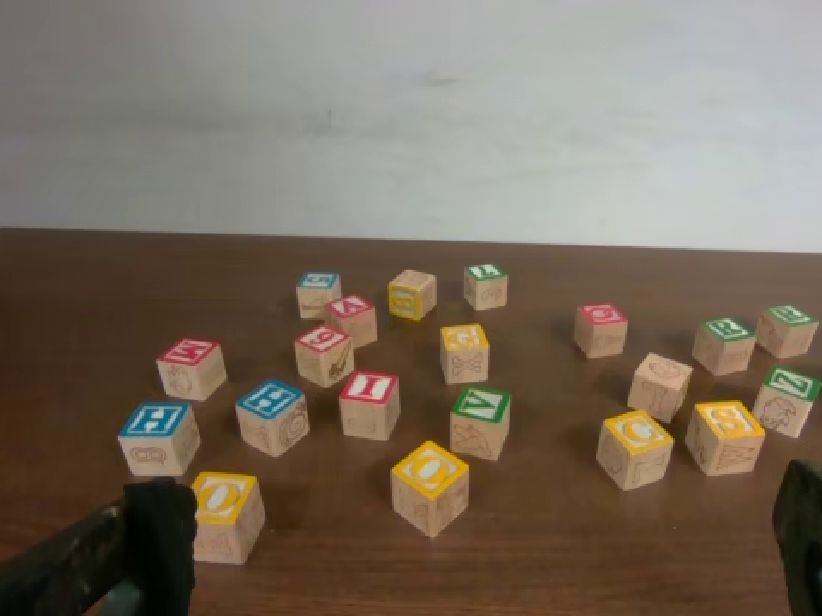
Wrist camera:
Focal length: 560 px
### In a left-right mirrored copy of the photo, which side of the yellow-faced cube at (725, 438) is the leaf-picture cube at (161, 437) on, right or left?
Right

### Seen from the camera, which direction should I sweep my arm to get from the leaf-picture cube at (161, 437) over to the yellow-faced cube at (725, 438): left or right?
Right

